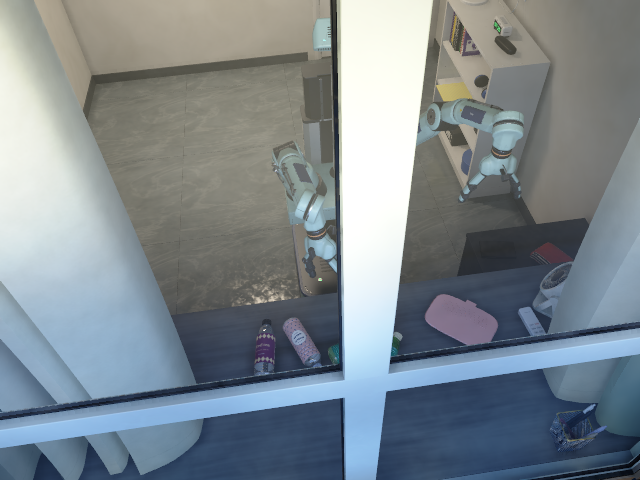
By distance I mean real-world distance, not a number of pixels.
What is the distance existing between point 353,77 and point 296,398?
56.4 cm

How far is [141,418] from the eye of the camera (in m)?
0.82

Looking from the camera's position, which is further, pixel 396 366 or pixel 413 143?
pixel 396 366

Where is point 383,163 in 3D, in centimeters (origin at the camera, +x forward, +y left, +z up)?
(50.1, -5.9, 7.1)

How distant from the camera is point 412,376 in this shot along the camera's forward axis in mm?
842

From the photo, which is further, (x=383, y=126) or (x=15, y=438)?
(x=15, y=438)

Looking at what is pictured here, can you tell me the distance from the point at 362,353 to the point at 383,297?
13.4cm

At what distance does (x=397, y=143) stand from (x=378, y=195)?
0.06m

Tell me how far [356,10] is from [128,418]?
0.69 meters

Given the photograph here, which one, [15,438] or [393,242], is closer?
[393,242]

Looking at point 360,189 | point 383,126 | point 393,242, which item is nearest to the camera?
point 383,126

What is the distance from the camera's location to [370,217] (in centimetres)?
55.4

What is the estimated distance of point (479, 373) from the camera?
866 millimetres

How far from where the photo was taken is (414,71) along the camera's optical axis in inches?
16.98

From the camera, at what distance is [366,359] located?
0.78 meters

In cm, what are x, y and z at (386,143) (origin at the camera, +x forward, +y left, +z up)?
(48.3, -5.9, 8.6)

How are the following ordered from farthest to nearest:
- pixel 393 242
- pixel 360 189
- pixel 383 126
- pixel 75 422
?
pixel 75 422
pixel 393 242
pixel 360 189
pixel 383 126

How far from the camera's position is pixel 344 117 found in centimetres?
45.6

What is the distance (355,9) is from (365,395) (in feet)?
2.09

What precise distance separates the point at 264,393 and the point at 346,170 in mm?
445

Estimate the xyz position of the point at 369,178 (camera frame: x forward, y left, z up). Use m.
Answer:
(0.512, -0.047, 0.058)

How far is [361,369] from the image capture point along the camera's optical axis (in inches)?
31.53

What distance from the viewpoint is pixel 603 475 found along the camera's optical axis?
1.47 m
